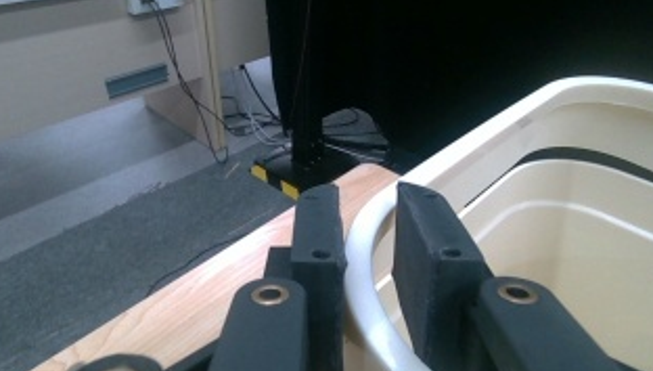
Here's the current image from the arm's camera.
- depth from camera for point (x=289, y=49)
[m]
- 1.45 metres
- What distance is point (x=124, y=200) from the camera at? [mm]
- 1539 millimetres
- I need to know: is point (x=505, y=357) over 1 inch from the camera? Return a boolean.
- true
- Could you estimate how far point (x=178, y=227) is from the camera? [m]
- 1.44 metres
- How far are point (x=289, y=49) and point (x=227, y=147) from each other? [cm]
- 52 centimetres
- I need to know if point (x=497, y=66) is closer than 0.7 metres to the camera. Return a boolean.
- false
